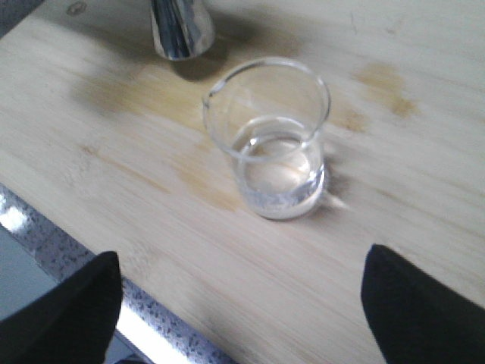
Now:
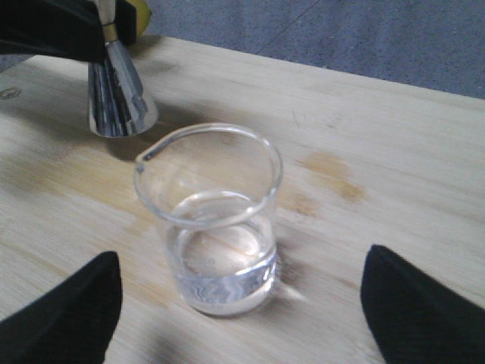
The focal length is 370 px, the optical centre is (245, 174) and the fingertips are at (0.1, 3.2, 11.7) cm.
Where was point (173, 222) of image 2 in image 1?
[235, 157]
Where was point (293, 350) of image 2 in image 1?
[335, 247]
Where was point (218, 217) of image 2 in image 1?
[275, 139]
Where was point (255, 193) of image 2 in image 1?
[307, 121]
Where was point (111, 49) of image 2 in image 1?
out of view
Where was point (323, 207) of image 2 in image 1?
[372, 123]
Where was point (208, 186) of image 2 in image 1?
[264, 112]
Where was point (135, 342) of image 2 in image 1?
[212, 236]
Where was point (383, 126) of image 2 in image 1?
[447, 29]
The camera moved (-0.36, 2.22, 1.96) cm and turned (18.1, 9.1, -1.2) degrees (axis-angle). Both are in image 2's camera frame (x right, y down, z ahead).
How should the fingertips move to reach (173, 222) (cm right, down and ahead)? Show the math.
In image 1: (235, 157)
Lens distortion: small
With the camera's turn undone = (235, 157) rotated by (-18.1, -9.1, 1.2) degrees = (173, 277)
Parallax in y = 277 − 222 = 55 px
Pixels from centre = 277 − 174 = 103 px
Depth = (focal length × move down − pixels from centre × move ahead) / parallax = (370 × 2.22 − 103 × 1.96) / 55 = (821.4 − 201.88) / 55 = 619.52 / 55 = 11.3 cm
Right of the camera = (x − centre x) × depth / focal length = (173 − 245) × 11.3 / 370 = -2.2 cm
Down from the camera = (y − centre y) × depth / focal length = (222 − 174) × 11.3 / 370 = 1.5 cm
From the fingertips = (right, down, depth) − fingertips = (-2.2, 1.5, 11.3) − (0.1, 3.2, 11.7) = (-2.3, -1.7, -0.4) cm
Would closing now pinch that exact spot? no
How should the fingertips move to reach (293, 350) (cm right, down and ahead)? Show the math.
In image 1: (335, 247)
Lens distortion: small
With the camera's turn undone = (335, 247) rotated by (-18.1, -9.1, 1.2) degrees = (278, 379)
Parallax in y = 379 − 350 = 29 px
Pixels from centre = 379 − 174 = 205 px
Depth = (focal length × move down − pixels from centre × move ahead) / parallax = (370 × 2.22 − 205 × 1.96) / 29 = (821.4 − 401.8) / 29 = 419.6 / 29 = 14.5 cm
Right of the camera = (x − centre x) × depth / focal length = (293 − 245) × 14.5 / 370 = 1.9 cm
Down from the camera = (y − centre y) × depth / focal length = (350 − 174) × 14.5 / 370 = 6.9 cm
From the fingertips = (right, down, depth) − fingertips = (1.9, 6.9, 14.5) − (0.1, 3.2, 11.7) = (1.8, 3.7, 2.8) cm
Would closing now pinch that exact spot? no
